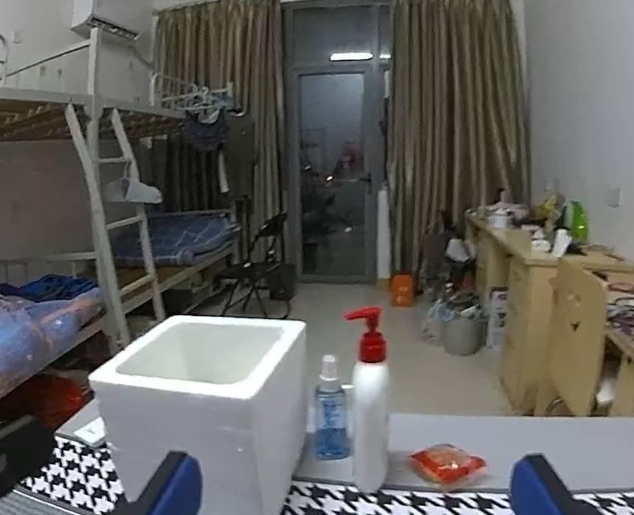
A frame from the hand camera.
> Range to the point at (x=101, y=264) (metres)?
1.94
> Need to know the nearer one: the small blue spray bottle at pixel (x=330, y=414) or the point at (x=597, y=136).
small blue spray bottle at pixel (x=330, y=414)
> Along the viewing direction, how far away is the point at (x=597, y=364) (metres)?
0.96
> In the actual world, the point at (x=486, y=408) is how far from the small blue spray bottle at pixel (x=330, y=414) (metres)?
1.74
